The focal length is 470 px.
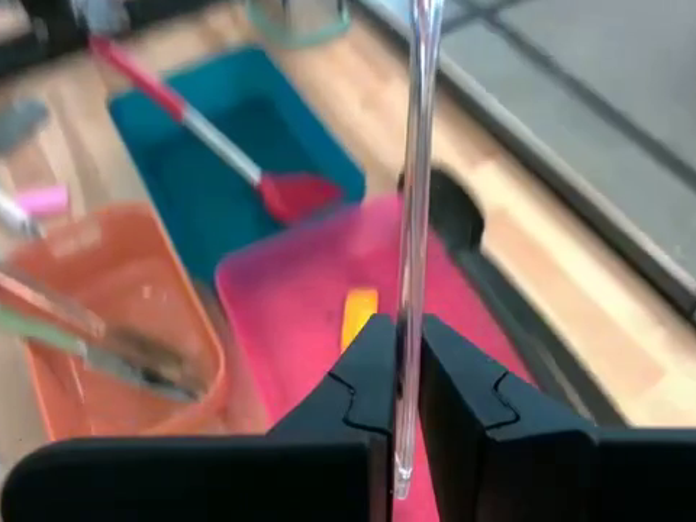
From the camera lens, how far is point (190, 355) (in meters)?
0.43

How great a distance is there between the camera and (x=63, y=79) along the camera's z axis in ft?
2.07

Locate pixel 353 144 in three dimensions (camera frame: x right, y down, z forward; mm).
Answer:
(7, -138, 555)

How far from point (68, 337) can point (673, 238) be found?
1645 millimetres

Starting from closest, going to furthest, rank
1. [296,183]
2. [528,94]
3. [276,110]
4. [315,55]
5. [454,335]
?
1. [454,335]
2. [296,183]
3. [276,110]
4. [315,55]
5. [528,94]

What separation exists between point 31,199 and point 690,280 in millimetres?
693

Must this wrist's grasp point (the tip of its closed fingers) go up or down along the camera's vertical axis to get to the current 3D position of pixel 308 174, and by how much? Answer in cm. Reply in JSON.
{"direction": "up", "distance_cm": 11.4}

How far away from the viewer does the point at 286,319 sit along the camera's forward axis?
0.45 metres

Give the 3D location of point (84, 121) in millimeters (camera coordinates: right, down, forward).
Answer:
(-324, -173, 590)

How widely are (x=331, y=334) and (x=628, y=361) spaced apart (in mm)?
271

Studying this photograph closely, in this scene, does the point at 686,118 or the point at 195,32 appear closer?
the point at 195,32

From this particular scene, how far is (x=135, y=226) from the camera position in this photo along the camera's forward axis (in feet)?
1.43

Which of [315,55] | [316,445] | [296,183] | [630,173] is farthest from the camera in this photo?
[630,173]

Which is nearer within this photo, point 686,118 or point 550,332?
point 550,332

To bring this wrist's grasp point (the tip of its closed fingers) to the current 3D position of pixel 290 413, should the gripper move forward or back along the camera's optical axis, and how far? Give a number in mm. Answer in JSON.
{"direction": "back", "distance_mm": 45}

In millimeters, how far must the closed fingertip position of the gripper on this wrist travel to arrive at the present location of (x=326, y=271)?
365

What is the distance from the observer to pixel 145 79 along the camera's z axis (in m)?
0.51

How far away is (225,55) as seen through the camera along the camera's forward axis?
1.803 feet

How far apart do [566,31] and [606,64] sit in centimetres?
24.9

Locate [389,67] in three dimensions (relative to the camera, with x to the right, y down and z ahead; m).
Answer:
(0.055, -0.256, 0.618)

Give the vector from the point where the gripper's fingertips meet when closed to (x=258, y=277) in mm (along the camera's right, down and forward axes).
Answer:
(-98, -2, 336)

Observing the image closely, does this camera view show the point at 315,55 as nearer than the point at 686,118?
Yes

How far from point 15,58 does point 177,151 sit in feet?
0.91

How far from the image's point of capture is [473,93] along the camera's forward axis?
0.57 meters

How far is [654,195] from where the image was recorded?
1530 mm

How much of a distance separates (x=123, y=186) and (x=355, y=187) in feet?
0.88

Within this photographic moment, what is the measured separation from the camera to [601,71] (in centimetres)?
184.2
